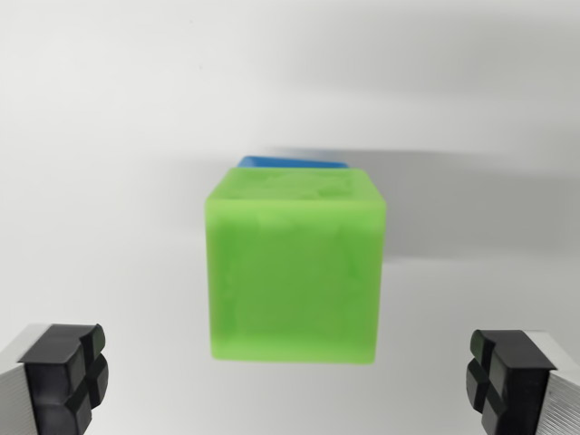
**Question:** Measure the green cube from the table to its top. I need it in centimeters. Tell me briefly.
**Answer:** It stands 10.7 centimeters high.

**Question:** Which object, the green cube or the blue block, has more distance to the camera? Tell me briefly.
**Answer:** The blue block is the more distant one.

